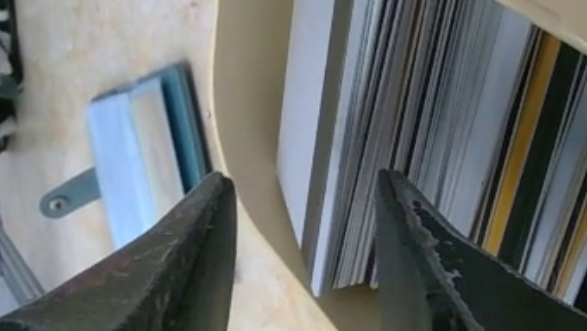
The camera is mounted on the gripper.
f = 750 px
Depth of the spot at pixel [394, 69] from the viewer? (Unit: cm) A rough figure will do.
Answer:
~15 cm
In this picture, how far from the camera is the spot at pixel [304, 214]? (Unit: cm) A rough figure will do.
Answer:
~18 cm
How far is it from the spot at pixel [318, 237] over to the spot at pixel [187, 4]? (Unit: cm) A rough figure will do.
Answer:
~18 cm
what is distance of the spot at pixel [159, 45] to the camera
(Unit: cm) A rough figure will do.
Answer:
~36 cm
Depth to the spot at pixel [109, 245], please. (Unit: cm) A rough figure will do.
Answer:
~52 cm
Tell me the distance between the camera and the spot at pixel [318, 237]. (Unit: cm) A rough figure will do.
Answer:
~18 cm
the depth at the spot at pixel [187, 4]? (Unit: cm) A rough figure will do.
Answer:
~33 cm
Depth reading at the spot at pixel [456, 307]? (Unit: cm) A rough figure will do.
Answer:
~8 cm
